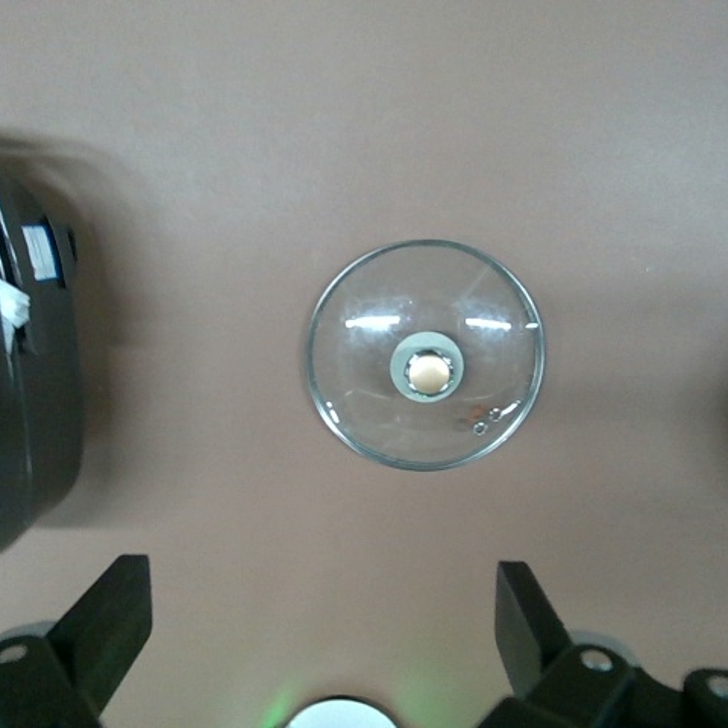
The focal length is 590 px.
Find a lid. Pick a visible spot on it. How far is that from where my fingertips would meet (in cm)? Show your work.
Where the fingertips would meet: at (324, 592), depth ≈ 16.4 cm
Lid: at (425, 352), depth ≈ 54.8 cm
Forward = object depth − fingertip depth = 54.8 − 16.4 = 38.4 cm
Right of the fingertips ≈ 7.0 cm
Down from the fingertips ≈ -7.9 cm
Distance = √(forward² + right² + down²) = √(38.4² + 7.0² + (-7.9)²) = 39.8 cm
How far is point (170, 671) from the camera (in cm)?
70.4
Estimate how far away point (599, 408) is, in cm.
60.7
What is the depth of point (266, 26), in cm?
53.4
